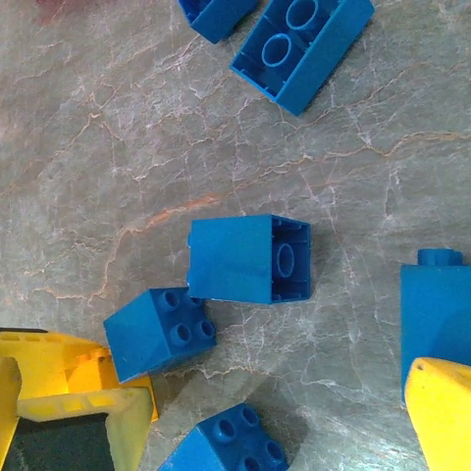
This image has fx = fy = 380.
**Question:** What's the approach-axis offset to the small blue brick at pixel (x=227, y=442) from the fingertips in inches?
**Answer:** about 1.1 inches

**Question:** If I want the fingers aimed exactly at the small blue brick at pixel (x=227, y=442), how do I shift them without going forward in inches?
**Answer:** right 0.2 inches, then down 2.5 inches

**Question:** The big blue brick at pixel (x=162, y=328), left or right of the fingertips, and how much in inches?
**Answer:** left 0.9 inches

